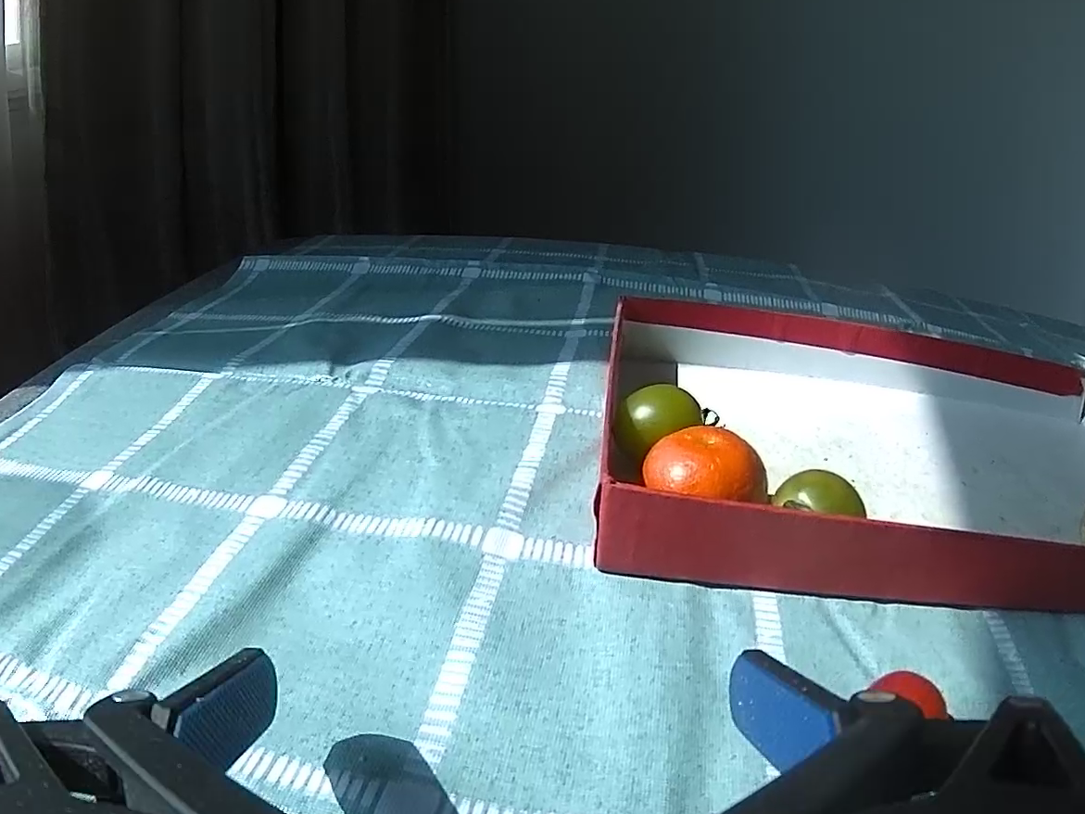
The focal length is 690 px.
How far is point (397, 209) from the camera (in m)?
1.146
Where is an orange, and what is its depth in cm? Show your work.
Location: (700, 462)
Edges: (644, 458), (764, 466)
Size in the image = sqrt((764 - 644)**2 + (466 - 458)**2) = 120 px
Actual size ~ 4.1 cm
Depth = focal length * actual size / size in the image = 690 * 4.1 / 120 = 23.6 cm
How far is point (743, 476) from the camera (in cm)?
21.5
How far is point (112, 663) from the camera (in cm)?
17.6
